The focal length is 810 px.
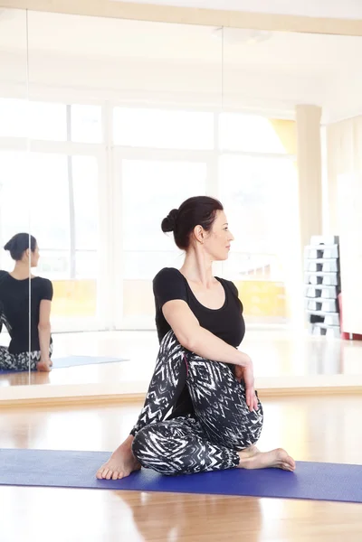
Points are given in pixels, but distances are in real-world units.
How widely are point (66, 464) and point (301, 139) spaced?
2.58m

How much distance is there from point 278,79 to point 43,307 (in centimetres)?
189

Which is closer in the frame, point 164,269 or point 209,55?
point 164,269

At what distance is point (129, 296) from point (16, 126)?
3.67ft

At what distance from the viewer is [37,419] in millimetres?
3906

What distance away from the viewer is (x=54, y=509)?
2.42 meters

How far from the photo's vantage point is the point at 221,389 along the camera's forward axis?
2744mm

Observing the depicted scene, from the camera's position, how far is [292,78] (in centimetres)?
477

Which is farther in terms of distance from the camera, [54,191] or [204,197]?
[54,191]

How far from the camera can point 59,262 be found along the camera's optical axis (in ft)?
14.8

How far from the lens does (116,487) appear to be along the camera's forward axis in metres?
2.63

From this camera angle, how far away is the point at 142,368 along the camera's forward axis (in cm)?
464

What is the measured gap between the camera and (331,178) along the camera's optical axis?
15.8 ft

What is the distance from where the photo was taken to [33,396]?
14.3 feet

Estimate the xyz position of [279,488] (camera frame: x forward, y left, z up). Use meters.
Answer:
(2.62, -0.32, -0.70)

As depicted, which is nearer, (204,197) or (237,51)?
(204,197)

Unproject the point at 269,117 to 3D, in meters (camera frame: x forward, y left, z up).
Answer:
(4.70, -0.51, 0.89)

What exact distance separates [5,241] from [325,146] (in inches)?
75.5

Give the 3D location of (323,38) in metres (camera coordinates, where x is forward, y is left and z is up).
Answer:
(4.87, -0.85, 1.40)

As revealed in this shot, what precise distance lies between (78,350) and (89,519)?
7.38 feet

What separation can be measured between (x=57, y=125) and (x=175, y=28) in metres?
0.90
